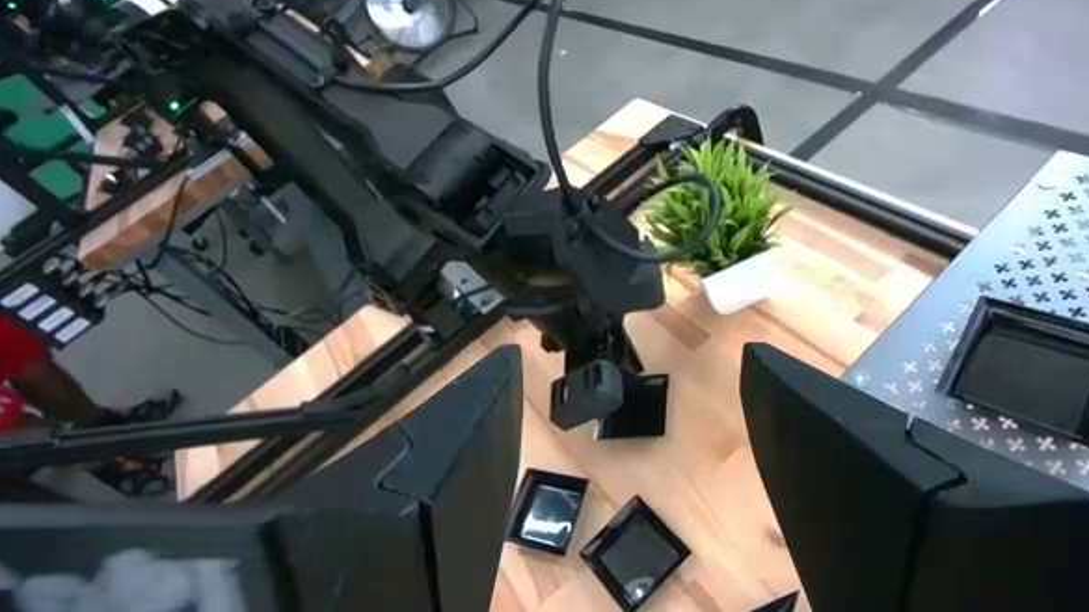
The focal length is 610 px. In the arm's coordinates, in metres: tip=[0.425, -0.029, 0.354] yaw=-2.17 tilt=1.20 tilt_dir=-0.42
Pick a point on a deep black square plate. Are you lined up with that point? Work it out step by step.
Deep black square plate: at (1035, 369)
Spot straight below the gripper: below the picture
Error right in the picture ~ 0.119 m
Error up in the picture ~ 0.103 m
Picture right, in the arm's axes = (cos(yaw), sin(yaw)) = (cos(-2.17), sin(-2.17)) = (-0.564, -0.826)
Picture up, in the arm's axes = (-sin(yaw), cos(yaw)) = (0.826, -0.564)
Move = error right * picture right + error up * picture up = 0.119 * (-0.564, -0.826) + 0.103 * (0.826, -0.564) = (0.018, -0.156) m
Target = tip + move = (0.425, -0.029) + (0.018, -0.156) = (0.443, -0.185) m
Distance to move = sqrt(0.018**2 + (-0.156)**2) = 0.157 m
Lined up (within 0.02 m)? 0.157 >= 0.02, so no
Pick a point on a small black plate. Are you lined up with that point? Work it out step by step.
Small black plate: at (548, 501)
Spot straight below the gripper: below the picture
Error right in the picture ~ -0.205 m
Error up in the picture ~ 0.159 m
Picture right, in the arm's axes = (cos(yaw), sin(yaw)) = (cos(-2.17), sin(-2.17)) = (-0.564, -0.826)
Picture up, in the arm's axes = (-sin(yaw), cos(yaw)) = (0.826, -0.564)
Move = error right * picture right + error up * picture up = -0.205 * (-0.564, -0.826) + 0.159 * (0.826, -0.564) = (0.247, 0.080) m
Target = tip + move = (0.425, -0.029) + (0.247, 0.080) = (0.672, 0.051) m
Distance to move = sqrt(0.247**2 + 0.080**2) = 0.260 m
Lined up (within 0.02 m)? 0.260 >= 0.02, so no
